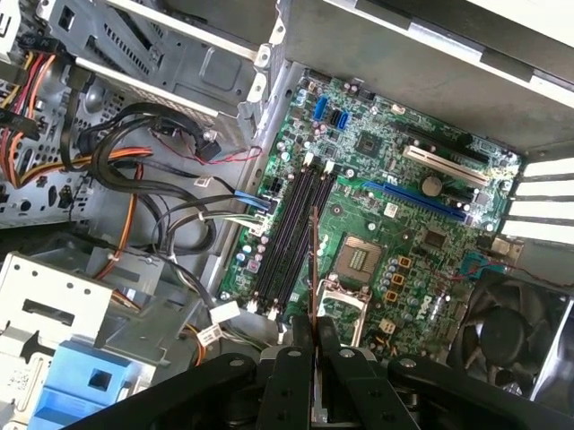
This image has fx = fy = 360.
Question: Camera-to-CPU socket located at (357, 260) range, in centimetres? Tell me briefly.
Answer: Depth: 35.2 centimeters.

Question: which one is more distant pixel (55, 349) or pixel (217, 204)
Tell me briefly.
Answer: Looks like pixel (217, 204).

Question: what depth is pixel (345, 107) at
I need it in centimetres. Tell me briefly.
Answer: About 34.3 centimeters.

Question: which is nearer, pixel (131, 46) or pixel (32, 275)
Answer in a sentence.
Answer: Pretty sure it's pixel (32, 275).

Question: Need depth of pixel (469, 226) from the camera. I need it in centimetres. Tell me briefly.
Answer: Around 36.0 centimeters.

